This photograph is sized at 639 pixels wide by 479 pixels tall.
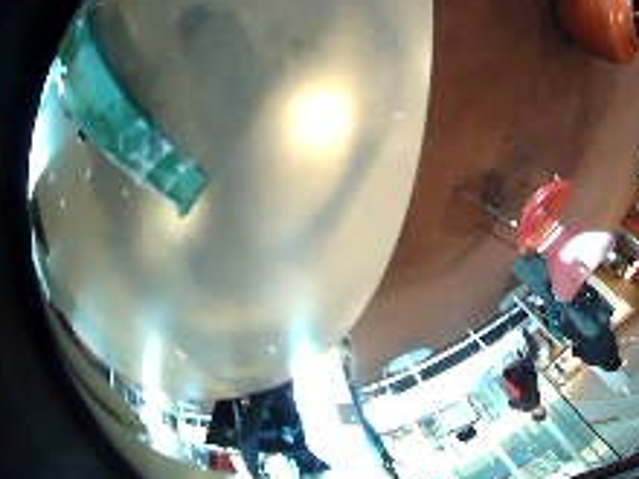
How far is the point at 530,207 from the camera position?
63.2 cm

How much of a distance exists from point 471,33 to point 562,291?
135.3 centimetres

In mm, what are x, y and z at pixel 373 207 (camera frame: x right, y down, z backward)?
(38, -23, -156)

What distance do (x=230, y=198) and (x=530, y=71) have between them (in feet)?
4.718

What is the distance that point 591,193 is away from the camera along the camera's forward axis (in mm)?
1130

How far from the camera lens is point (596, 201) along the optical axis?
1.239 meters

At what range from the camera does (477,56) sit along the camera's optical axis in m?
0.564

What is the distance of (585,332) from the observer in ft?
2.894

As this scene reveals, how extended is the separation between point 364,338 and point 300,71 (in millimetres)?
2102

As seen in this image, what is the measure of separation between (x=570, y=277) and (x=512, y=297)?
2144 mm

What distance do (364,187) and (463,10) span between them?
1069 mm

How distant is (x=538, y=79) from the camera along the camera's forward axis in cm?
55.2

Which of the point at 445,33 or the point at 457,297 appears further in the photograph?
the point at 457,297

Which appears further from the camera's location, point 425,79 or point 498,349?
point 498,349

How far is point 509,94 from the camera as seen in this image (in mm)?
647

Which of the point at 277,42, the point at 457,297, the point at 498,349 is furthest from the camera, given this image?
the point at 498,349

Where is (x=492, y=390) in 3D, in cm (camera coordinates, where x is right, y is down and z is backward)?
(232.8, 263.2, -241.6)

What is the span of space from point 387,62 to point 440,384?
12.623 ft

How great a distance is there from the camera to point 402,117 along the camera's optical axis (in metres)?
0.114

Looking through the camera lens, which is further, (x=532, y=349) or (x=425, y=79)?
(x=532, y=349)

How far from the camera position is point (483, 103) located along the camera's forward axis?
700 millimetres

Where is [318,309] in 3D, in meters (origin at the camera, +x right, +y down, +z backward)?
(-0.004, 0.069, -0.226)

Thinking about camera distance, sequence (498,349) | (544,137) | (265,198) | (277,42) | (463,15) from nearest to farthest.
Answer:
(277,42)
(265,198)
(463,15)
(544,137)
(498,349)
